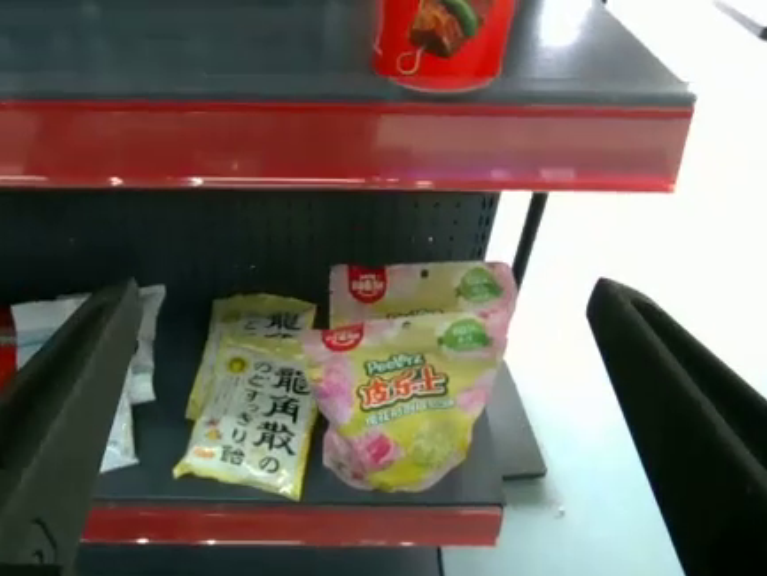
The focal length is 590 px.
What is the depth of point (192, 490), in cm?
59.5
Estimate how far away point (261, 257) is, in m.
0.741
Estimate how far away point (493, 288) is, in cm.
52.7
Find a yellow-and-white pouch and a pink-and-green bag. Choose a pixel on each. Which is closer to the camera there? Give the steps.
Yellow-and-white pouch: at (257, 417), depth ≈ 63.2 cm
Pink-and-green bag: at (417, 383), depth ≈ 52.1 cm
Depths: 52.1 < 63.2
Closer: pink-and-green bag
